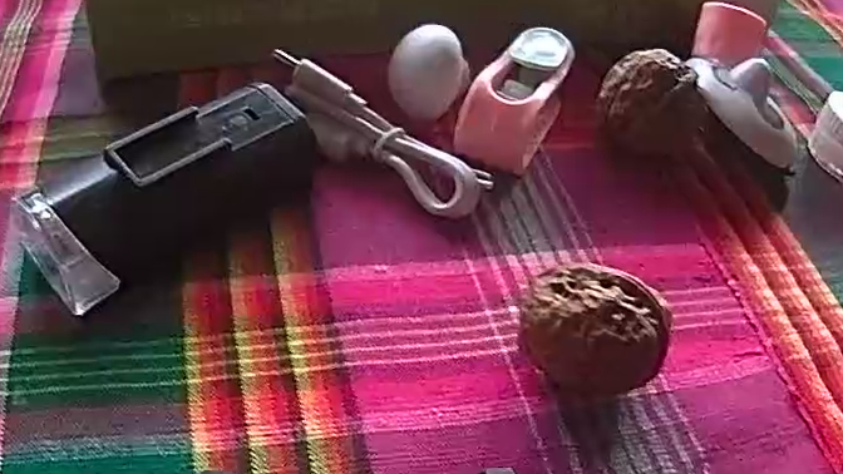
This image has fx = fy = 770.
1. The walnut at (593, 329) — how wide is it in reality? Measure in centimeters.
2.8 cm
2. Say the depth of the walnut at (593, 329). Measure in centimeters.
13.3 cm
